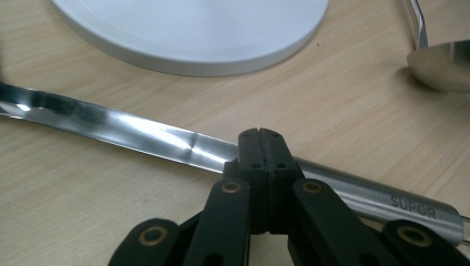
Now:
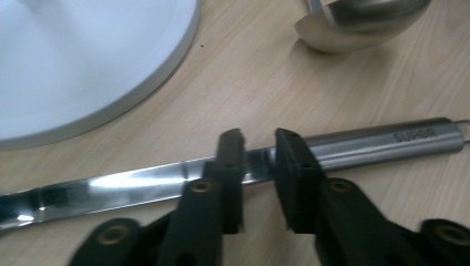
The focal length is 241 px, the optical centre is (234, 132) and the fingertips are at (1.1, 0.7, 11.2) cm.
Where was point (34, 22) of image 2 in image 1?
out of view
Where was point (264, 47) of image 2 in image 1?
[370, 64]
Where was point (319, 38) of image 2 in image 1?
[433, 70]
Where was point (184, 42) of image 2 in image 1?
[307, 37]
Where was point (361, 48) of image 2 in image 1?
[460, 91]
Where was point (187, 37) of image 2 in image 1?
[310, 33]
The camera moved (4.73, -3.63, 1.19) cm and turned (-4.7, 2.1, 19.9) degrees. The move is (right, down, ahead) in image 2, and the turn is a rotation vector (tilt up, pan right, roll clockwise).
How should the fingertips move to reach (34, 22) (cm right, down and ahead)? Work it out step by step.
In image 1: out of view, so can't triangulate
Depth ≈ 14.1 cm
Right of the camera = (x − centre x) × depth / focal length = (34 − 234) × 14.1 / 241 = -11.7 cm
Down from the camera = (y − centre y) × depth / focal length = (22 − 132) × 14.1 / 241 = -6.4 cm
From the fingertips = (right, down, depth) − fingertips = (-11.7, -6.4, 14.1) − (1.1, 0.7, 11.2) = (-12.8, -7.1, 2.9) cm
Would the fingertips close on that exact spot? no
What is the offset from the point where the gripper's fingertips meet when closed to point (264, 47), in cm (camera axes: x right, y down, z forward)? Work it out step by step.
In image 1: (370, 64)
Lens distortion: small
With the camera's turn undone = (370, 64) rotated by (4.7, -2.1, -19.9) degrees = (328, 2)
Parallax in x = 328 − 264 = 64 px
Pixels from centre = 328 − 234 = 94 px
Depth = (focal length × move right − pixels from centre × move ahead) / parallax = (241 × 4.73 − 94 × 1.19) / 64 = (1139.93 − 111.86) / 64 = 1028.07 / 64 = 16.1 cm
Right of the camera = (x − centre x) × depth / focal length = (264 − 234) × 16.1 / 241 = 2.0 cm
Down from the camera = (y − centre y) × depth / focal length = (47 − 132) × 16.1 / 241 = -5.7 cm
From the fingertips = (right, down, depth) − fingertips = (2.0, -5.7, 16.1) − (1.1, 0.7, 11.2) = (0.9, -6.4, 4.9) cm
Would the fingertips close on that exact spot? no
